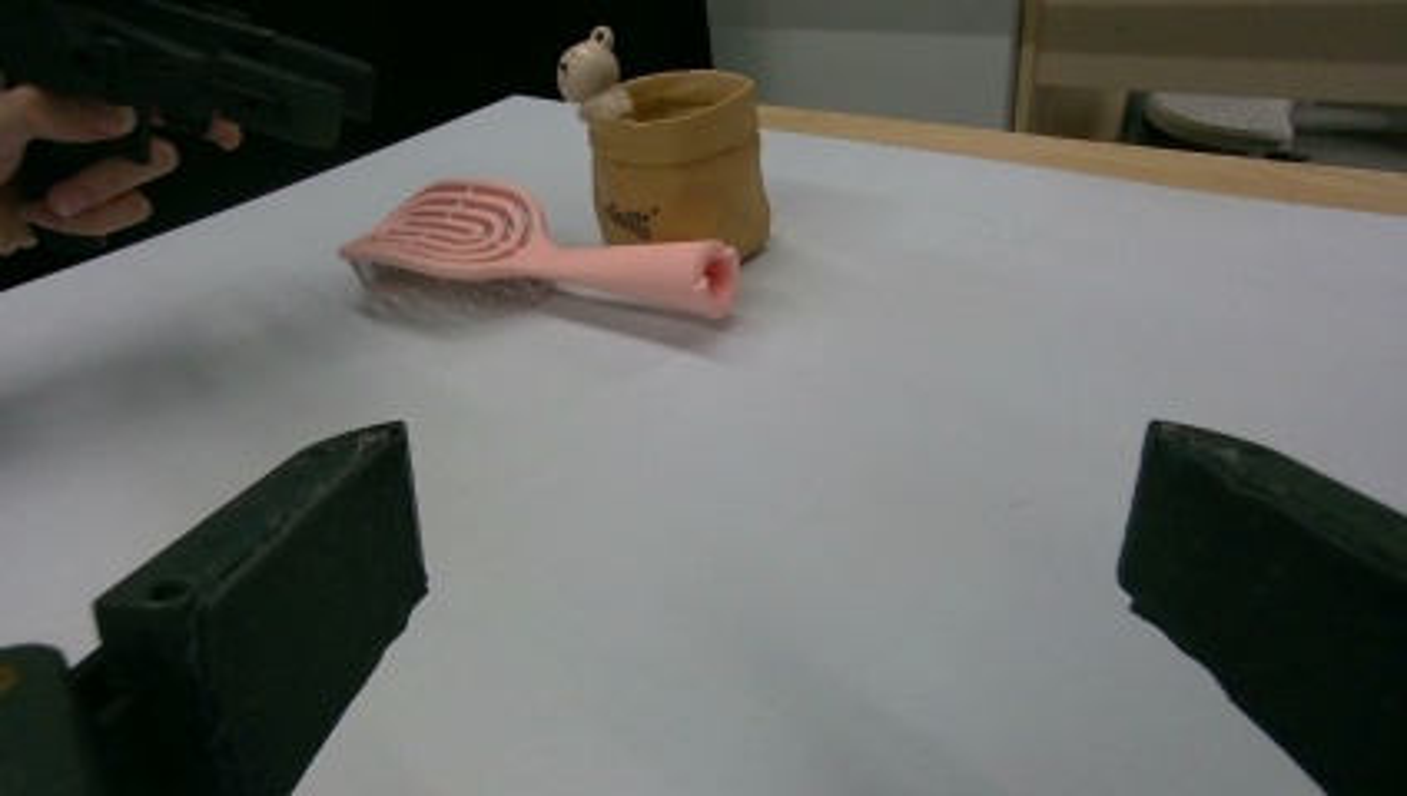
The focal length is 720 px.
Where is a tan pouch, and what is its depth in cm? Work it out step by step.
Location: (675, 157)
Edge pixels: (596, 173), (758, 160)
Size in the image = sqrt((758 - 596)^2 + (173 - 160)^2) = 163 px
Physical size: about 7.2 cm
Depth = focal length * physical size / size in the image = 720 * 7.2 / 163 = 31.8 cm
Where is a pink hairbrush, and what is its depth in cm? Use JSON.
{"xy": [462, 253], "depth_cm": 34.0}
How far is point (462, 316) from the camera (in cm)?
34.7
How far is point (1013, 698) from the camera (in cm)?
16.0
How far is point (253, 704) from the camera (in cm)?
6.3
